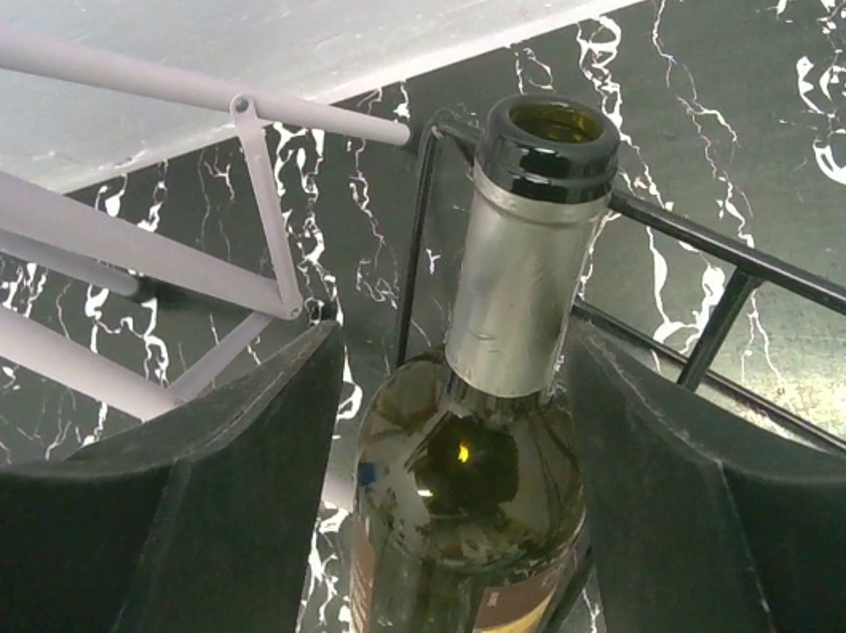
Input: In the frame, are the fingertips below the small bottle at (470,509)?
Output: no
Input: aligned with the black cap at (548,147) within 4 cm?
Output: no
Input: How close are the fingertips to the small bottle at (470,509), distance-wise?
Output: 4.8 cm
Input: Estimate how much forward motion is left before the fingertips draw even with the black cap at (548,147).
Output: 0.7 cm
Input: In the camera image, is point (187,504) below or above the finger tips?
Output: below
